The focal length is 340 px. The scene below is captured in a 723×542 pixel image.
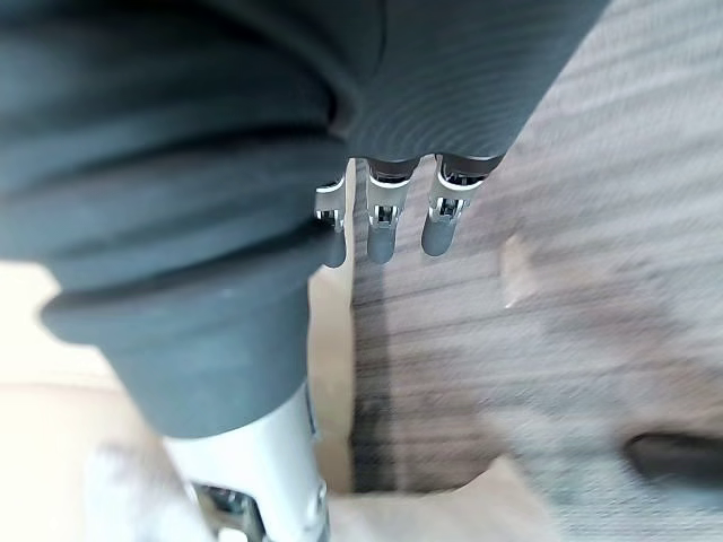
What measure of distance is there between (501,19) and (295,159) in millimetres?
39

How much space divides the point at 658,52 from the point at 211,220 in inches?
27.04

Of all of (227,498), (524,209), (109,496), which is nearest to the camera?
(227,498)

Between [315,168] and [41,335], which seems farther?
[41,335]

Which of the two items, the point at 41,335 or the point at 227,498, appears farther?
the point at 41,335

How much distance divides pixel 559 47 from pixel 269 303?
0.070 metres

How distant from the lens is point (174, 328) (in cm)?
5.3

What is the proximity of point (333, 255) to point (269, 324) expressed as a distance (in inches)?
3.26

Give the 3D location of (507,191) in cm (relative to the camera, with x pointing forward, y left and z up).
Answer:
(49.9, -22.5, 13.7)

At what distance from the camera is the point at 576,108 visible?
49.7 cm

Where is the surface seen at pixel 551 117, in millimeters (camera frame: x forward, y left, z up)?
(513, -297, 251)

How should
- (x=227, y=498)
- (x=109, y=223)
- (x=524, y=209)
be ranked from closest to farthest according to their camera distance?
1. (x=109, y=223)
2. (x=227, y=498)
3. (x=524, y=209)

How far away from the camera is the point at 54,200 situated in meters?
0.045

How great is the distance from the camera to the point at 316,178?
0.209ft

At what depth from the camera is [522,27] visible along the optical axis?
0.055 metres

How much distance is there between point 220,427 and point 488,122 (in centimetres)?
8.5

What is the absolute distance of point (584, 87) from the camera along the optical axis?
0.506 metres

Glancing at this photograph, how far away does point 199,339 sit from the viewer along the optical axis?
56mm

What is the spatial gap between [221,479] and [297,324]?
0.034 metres

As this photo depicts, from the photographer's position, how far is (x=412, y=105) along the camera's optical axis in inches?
2.75

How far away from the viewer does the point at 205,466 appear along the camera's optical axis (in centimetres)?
6.6

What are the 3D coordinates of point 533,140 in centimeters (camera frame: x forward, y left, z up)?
(51.4, -27.0, 21.8)

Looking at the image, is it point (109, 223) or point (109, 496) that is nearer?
point (109, 223)
